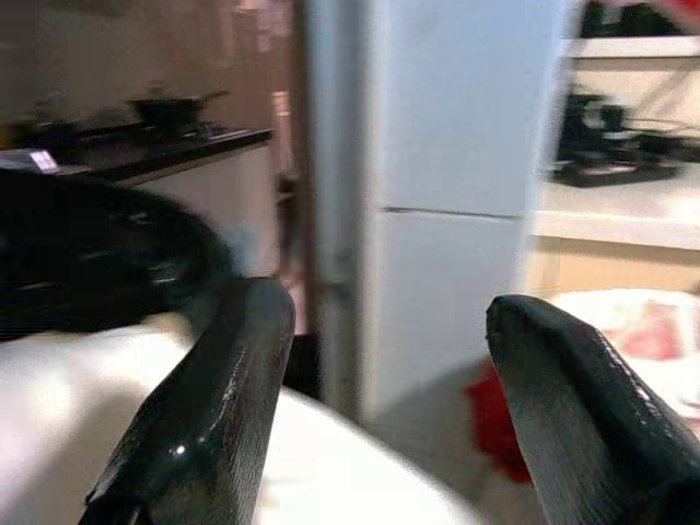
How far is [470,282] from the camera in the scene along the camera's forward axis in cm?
41.9

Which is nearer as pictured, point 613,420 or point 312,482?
point 613,420

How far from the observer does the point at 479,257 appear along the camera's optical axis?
40.6cm

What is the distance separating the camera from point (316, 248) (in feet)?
1.459

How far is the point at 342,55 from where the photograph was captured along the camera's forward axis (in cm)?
35.3

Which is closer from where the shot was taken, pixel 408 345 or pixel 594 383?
pixel 594 383

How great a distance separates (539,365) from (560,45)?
1.073 feet

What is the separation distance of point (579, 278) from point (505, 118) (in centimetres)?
37.9

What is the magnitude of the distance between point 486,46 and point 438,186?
0.376ft

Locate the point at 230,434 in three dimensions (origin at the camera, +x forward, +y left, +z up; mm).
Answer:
(62, 17, -24)

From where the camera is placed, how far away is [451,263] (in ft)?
1.361

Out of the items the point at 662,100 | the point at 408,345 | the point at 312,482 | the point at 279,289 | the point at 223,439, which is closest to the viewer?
the point at 223,439

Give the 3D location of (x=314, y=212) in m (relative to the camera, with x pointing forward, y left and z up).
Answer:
(0.425, 0.037, 0.048)

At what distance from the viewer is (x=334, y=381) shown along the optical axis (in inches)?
19.81

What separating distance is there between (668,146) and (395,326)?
0.704m

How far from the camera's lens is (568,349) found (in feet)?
0.236

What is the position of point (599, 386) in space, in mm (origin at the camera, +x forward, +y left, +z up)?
(64, -36, -18)

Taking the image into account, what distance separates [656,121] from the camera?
0.906 m

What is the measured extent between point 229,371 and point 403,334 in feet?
1.330

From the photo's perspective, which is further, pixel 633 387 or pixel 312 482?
pixel 312 482

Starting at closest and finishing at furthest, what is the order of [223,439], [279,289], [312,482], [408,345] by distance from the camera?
1. [223,439]
2. [279,289]
3. [312,482]
4. [408,345]

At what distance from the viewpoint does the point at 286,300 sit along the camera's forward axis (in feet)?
0.310

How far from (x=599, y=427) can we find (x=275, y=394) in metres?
0.054
